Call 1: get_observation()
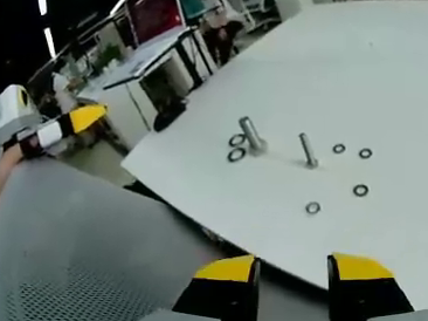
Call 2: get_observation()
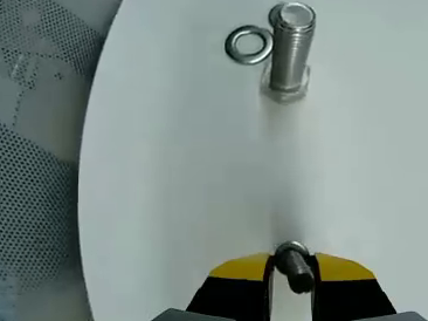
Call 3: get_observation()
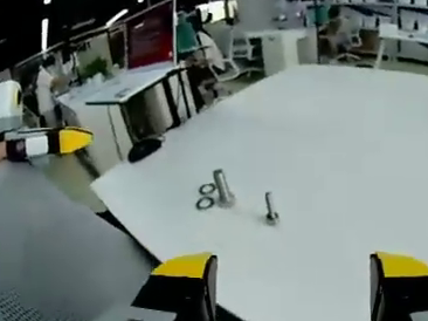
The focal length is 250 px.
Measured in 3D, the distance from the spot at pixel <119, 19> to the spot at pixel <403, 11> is 664.9 cm.
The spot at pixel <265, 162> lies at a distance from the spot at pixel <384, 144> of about 26.8 cm.
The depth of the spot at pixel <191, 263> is 10.4 cm.
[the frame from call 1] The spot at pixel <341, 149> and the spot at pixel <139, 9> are 94.2 cm apart.
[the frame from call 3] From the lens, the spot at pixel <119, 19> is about 533.4 cm away.
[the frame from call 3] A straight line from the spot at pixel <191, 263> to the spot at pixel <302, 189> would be 34.6 cm long.
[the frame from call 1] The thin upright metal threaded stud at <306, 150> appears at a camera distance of 31.8 cm.
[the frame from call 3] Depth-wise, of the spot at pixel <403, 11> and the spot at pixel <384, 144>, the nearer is the spot at pixel <384, 144>.
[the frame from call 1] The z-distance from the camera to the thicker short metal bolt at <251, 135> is 39.6 cm.
